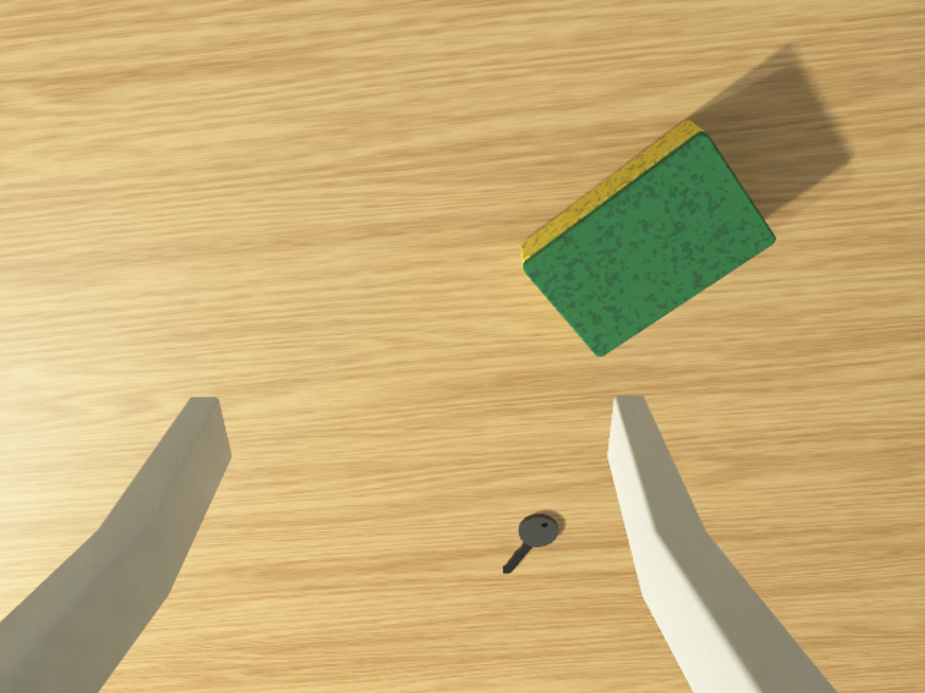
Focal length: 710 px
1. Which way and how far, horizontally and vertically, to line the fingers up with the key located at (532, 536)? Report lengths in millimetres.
45 right; 236 down
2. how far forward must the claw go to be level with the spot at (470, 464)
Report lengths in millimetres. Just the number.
210
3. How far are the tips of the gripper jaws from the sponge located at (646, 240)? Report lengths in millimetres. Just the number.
208
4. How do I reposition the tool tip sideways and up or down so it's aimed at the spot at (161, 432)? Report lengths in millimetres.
159 left; 166 down
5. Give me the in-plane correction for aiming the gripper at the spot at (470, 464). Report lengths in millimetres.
9 right; 186 down
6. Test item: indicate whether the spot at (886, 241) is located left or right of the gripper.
right
